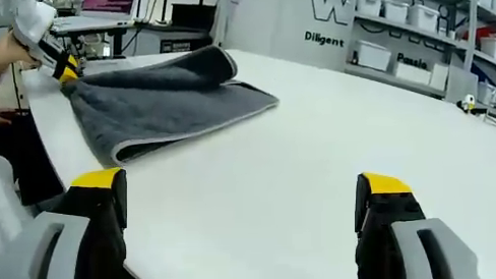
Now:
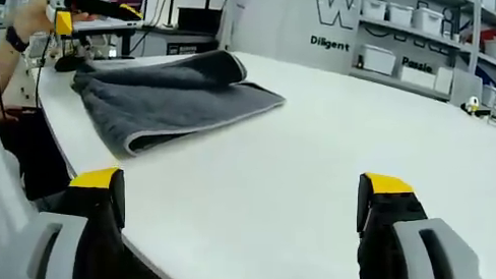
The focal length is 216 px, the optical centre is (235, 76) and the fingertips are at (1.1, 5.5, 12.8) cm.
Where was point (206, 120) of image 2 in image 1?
[197, 126]
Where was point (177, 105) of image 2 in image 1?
[166, 108]
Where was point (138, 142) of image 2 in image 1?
[126, 152]
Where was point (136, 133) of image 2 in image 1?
[123, 143]
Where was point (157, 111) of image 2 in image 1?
[145, 116]
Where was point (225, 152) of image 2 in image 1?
[216, 159]
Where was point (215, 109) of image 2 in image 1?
[207, 111]
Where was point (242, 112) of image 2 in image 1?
[234, 115]
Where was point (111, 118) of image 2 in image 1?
[98, 126]
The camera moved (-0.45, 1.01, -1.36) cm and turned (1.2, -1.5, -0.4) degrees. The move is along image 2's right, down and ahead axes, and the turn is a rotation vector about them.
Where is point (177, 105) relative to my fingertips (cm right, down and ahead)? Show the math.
In image 1: (166, 108)
Lens distortion: small
Corrected for the turn = (166, 108) rotated by (-1.2, 1.5, 0.4) degrees = (172, 112)
Shift in y = 112 - 105 = 7 px, too small to triangulate
Estimated depth ~ 34.4 cm
Right of the camera ~ -9.6 cm
Down from the camera ~ 4.8 cm
Offset = (right, down, depth) - fingertips = (-9.6, 4.8, 34.4) - (1.1, 5.5, 12.8) = (-10.7, -0.7, 21.6) cm
Between the fingers? no
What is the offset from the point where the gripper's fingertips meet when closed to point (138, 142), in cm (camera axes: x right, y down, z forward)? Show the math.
In image 1: (126, 152)
Lens distortion: too large to triangulate
Estimated depth ~ 22.6 cm
Right of the camera ~ -11.4 cm
Down from the camera ~ 7.8 cm
Offset = (right, down, depth) - fingertips = (-11.4, 7.8, 22.6) - (1.1, 5.5, 12.8) = (-12.5, 2.3, 9.8) cm
Between the fingers? no
